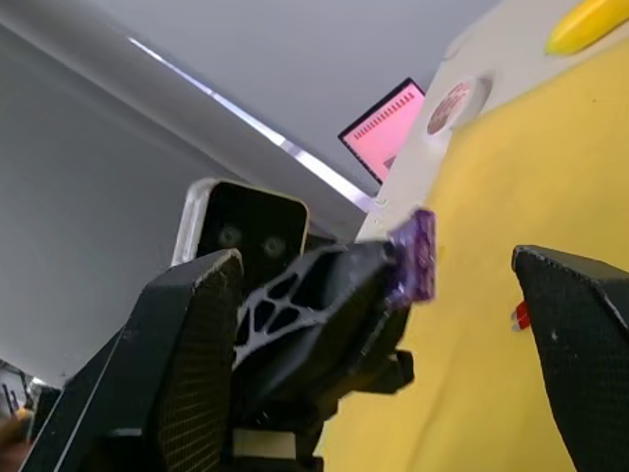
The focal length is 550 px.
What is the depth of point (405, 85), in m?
1.02
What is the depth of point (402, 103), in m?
1.07
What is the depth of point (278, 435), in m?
0.15
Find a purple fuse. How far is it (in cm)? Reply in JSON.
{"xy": [411, 241], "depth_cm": 10.9}
